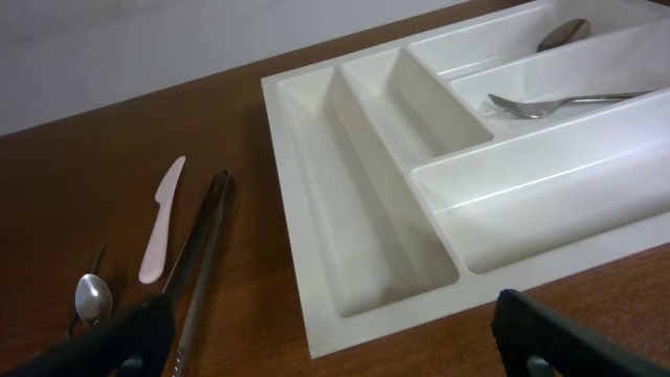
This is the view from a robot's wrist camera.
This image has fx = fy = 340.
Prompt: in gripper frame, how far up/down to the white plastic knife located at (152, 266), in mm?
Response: The up/down move of the end effector in its own frame that lines it up with the white plastic knife located at (152, 266) is 116 mm down.

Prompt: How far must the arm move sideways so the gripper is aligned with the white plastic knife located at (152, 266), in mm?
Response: 159 mm to the left to line up with the white plastic knife located at (152, 266).

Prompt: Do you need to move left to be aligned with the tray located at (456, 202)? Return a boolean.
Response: false

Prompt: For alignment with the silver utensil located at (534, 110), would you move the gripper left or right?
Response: Right, as far as I can tell.

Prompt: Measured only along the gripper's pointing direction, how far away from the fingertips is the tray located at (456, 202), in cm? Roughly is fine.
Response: 18 cm or so.

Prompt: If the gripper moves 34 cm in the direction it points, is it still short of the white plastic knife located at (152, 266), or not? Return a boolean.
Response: false

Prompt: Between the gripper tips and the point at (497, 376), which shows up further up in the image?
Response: The gripper tips are further up in the image.

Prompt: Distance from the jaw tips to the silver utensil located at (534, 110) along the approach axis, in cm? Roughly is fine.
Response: 28 cm forward.

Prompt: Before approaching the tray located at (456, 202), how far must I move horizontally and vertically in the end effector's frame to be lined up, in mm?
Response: The alignment correction needed for the tray located at (456, 202) in the gripper's own frame is 99 mm to the right and 60 mm down.

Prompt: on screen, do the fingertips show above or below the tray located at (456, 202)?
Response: In the picture, the fingertips are below the tray located at (456, 202).

